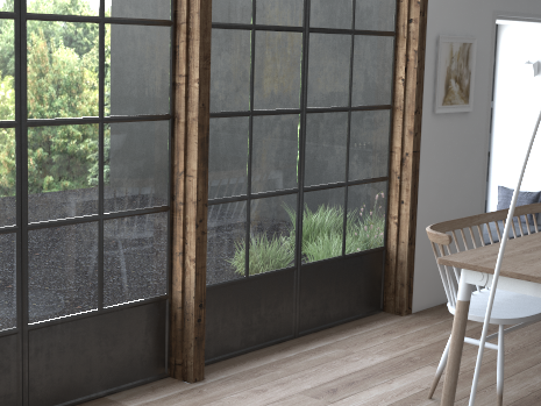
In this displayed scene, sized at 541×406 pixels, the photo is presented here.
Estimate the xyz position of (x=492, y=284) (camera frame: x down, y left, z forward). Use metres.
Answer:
(0.32, -0.88, 4.05)

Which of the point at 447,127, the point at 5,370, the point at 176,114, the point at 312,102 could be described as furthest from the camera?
the point at 447,127

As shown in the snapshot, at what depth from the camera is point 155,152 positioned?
4805 millimetres

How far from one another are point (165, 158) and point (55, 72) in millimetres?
742

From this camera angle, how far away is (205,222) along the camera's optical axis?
489 cm

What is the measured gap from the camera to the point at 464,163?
658 cm

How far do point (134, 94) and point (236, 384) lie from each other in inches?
57.7

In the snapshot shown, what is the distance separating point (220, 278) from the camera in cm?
523

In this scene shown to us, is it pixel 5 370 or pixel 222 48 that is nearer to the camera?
pixel 5 370

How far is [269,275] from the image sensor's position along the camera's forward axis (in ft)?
18.1

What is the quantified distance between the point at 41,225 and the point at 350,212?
7.04 feet

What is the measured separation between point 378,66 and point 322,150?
2.21ft

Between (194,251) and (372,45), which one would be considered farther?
(372,45)

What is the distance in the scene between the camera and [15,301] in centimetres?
434

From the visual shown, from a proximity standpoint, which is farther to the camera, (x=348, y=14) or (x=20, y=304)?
(x=348, y=14)

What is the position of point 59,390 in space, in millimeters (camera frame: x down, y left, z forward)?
(822, 920, 4570)

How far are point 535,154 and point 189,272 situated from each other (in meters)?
3.73

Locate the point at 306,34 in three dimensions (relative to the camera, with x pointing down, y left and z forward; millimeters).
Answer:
(-902, -190, 5485)

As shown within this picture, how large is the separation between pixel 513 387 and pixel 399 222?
1523 millimetres

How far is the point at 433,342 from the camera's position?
572 cm

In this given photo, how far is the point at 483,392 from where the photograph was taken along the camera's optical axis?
4913mm

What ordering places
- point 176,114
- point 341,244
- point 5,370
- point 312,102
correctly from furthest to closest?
point 341,244
point 312,102
point 176,114
point 5,370

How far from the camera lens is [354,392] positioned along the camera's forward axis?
4.88 m
